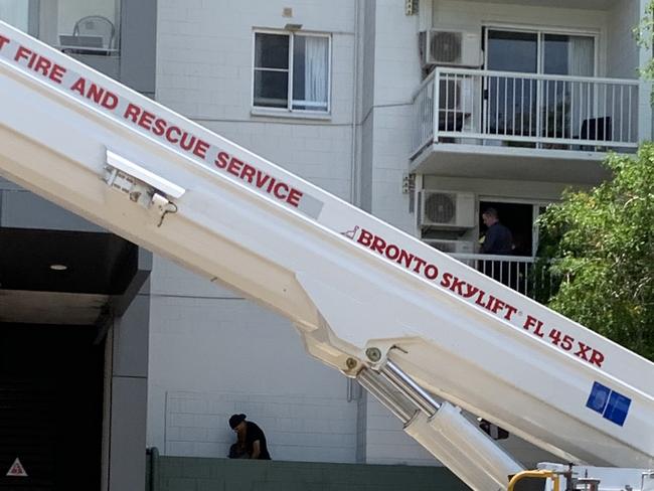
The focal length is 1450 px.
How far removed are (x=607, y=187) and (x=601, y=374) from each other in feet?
24.0

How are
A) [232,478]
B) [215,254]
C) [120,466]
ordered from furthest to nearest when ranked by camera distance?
[232,478] → [120,466] → [215,254]

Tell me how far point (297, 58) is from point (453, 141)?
273 centimetres

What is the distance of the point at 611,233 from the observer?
45.7 feet

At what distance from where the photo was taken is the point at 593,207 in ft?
48.0

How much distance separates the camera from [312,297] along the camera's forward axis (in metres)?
7.73

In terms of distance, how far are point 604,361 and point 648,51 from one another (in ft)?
42.0

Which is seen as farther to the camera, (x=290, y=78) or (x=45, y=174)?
(x=290, y=78)

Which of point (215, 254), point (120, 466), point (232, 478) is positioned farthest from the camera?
point (232, 478)

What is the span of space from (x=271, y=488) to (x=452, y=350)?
1125 centimetres

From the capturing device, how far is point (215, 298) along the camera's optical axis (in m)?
19.8

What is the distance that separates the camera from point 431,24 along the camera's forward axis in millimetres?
20391

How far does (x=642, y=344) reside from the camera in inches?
537

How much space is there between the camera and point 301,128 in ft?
66.9

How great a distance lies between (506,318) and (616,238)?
6120mm

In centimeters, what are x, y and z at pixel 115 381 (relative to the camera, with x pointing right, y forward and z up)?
(-220, 1505, -142)

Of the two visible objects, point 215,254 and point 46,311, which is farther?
point 46,311

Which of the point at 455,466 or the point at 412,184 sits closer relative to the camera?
the point at 455,466

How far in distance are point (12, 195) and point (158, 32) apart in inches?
282

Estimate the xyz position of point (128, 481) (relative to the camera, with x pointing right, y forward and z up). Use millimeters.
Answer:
(-2020, 14734, -2398)

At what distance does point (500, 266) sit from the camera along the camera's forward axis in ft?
64.3

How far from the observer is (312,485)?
61.8ft

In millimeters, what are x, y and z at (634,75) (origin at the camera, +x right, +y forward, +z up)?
(4314, 20344, 2379)
